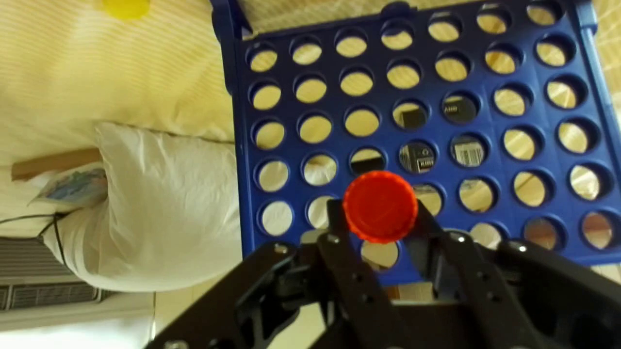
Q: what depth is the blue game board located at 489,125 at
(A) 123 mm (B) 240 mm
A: (B)
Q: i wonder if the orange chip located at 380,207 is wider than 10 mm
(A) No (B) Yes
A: (B)
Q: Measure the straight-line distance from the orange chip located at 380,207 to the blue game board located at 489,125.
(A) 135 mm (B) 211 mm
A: (A)
